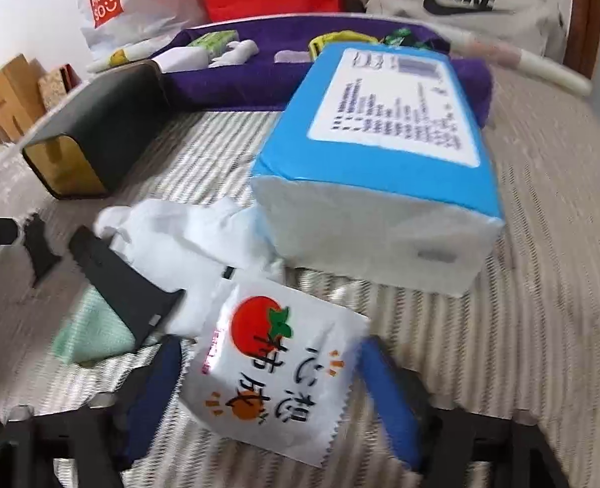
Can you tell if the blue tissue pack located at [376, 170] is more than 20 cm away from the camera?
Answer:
No
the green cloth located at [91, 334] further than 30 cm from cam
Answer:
No
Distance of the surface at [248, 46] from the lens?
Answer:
30.5 cm
